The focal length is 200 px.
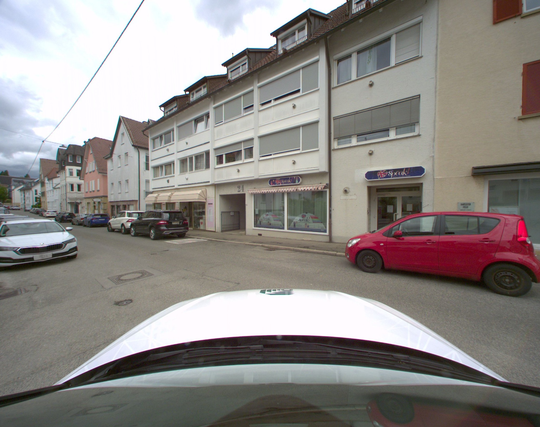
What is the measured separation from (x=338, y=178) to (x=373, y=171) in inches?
58.8

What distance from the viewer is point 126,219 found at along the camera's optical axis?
1450 cm

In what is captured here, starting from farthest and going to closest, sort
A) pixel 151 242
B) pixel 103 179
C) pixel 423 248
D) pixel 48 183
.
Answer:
pixel 48 183, pixel 103 179, pixel 151 242, pixel 423 248

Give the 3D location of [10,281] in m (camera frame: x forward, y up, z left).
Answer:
(5.12, -1.74, 6.68)

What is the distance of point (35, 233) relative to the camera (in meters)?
8.15

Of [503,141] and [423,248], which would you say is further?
[503,141]

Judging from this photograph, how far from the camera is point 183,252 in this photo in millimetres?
7994

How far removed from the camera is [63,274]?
5.48 metres

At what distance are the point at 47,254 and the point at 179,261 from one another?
4108mm

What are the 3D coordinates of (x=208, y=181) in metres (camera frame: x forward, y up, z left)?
(14.51, 2.19, 4.67)

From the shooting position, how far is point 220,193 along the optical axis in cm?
1408

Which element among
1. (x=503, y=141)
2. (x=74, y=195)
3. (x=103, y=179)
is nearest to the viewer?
(x=503, y=141)

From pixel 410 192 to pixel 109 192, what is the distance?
3443 cm

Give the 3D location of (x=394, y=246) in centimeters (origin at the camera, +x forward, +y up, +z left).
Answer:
(486, -80, -291)

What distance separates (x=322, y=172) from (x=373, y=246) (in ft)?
16.4

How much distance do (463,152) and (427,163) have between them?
39.1 inches

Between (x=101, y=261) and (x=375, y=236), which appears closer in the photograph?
(x=375, y=236)

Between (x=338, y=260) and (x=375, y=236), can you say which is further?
(x=338, y=260)

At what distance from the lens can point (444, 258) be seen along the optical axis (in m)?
4.30

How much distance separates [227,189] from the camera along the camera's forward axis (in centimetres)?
1372

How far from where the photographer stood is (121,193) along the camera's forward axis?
2513 cm

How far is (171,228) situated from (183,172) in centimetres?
722

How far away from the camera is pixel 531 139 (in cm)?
588
